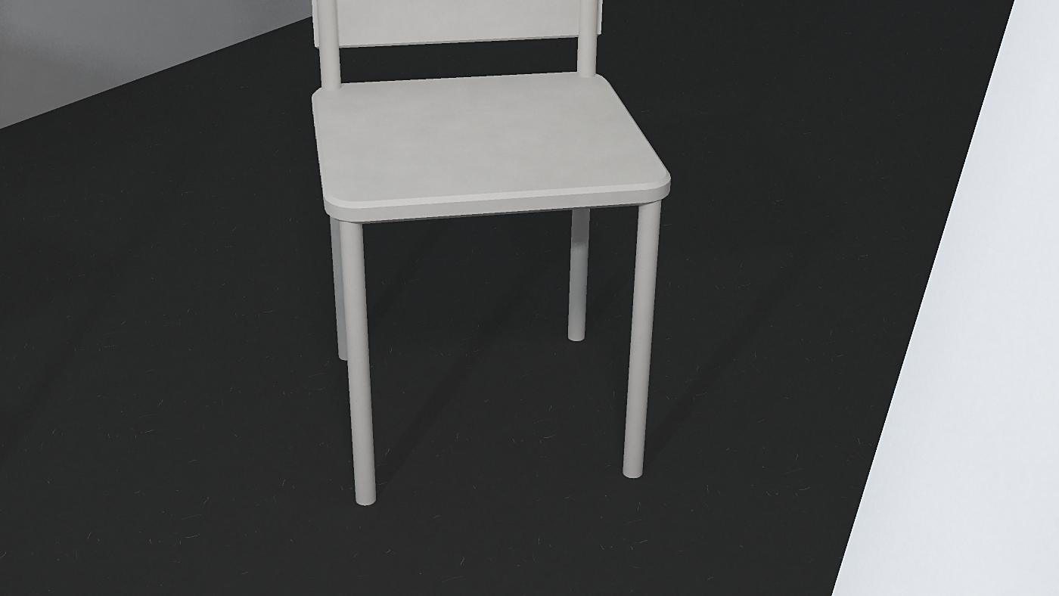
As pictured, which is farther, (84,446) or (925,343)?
(84,446)

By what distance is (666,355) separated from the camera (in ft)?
7.258

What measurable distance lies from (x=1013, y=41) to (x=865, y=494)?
0.198ft

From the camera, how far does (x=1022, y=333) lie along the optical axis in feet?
0.427

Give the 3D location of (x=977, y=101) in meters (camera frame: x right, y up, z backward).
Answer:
(1.072, 0.470, -3.239)

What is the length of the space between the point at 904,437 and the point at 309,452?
1.859 metres

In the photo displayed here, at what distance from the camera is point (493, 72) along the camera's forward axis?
132.51 inches

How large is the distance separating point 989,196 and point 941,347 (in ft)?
0.060

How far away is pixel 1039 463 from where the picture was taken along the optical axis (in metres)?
0.131

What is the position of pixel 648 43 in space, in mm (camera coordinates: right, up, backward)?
(315, 672, -3575)

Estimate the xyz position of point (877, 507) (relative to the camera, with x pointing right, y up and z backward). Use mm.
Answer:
(41, -25, -161)

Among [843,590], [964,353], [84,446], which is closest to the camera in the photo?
[964,353]

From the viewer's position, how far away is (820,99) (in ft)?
10.619

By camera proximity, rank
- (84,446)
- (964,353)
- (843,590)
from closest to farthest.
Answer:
(964,353) < (843,590) < (84,446)

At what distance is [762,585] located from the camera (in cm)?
173.0

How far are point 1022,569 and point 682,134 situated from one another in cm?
293.9

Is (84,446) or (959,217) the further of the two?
(84,446)

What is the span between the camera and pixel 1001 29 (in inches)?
146.70

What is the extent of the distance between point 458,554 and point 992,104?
1.682 metres

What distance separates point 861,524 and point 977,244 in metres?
0.045

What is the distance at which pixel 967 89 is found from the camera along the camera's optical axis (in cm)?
331.0

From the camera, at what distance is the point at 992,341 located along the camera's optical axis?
13.4cm

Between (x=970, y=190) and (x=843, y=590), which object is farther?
(x=843, y=590)
